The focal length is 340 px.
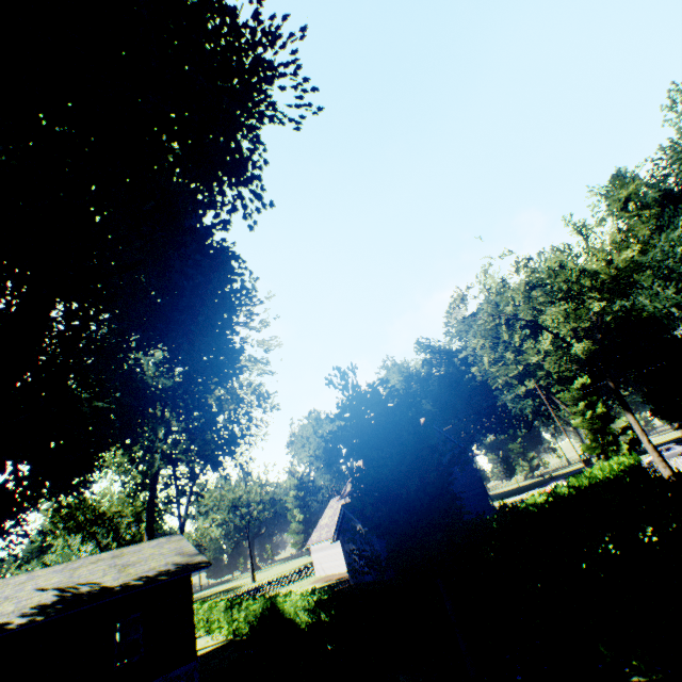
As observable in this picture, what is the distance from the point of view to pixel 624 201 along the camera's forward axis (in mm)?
50312

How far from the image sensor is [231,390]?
3341cm

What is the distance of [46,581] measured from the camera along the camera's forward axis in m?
15.8

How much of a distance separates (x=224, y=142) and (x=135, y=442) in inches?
654

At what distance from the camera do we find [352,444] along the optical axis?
483 inches

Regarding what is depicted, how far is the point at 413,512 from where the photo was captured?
373 inches

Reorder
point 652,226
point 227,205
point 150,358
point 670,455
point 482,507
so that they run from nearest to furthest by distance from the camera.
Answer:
point 227,205 → point 150,358 → point 482,507 → point 670,455 → point 652,226

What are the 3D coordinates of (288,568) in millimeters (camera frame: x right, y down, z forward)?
(-10944, 47204, 70750)

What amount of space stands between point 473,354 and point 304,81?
72192 mm

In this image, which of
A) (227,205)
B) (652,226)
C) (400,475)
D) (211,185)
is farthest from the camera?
(652,226)

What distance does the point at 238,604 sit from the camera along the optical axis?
23406 mm

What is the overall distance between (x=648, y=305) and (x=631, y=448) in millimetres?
20413

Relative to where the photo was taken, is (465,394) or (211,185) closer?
(211,185)

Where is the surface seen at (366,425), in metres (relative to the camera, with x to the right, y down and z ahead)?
(0.83, 2.81, 11.30)

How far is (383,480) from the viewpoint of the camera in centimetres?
1013

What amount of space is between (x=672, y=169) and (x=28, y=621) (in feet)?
248

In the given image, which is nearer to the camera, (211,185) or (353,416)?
(211,185)

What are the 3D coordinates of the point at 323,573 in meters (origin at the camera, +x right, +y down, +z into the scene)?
(-2.06, 27.33, 40.03)

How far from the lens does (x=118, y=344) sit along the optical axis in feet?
47.1

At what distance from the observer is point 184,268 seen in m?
12.3

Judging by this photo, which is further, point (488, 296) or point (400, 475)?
point (488, 296)

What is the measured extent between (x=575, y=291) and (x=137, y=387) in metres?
31.7

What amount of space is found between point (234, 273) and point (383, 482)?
12.8m
